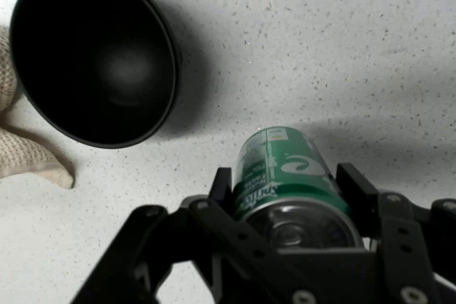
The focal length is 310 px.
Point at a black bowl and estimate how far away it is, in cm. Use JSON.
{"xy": [95, 53], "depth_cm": 24.9}
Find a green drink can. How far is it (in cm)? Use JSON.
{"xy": [290, 204], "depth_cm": 12.4}
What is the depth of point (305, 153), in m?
0.16
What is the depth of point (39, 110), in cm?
21.8
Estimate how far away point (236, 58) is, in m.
0.26
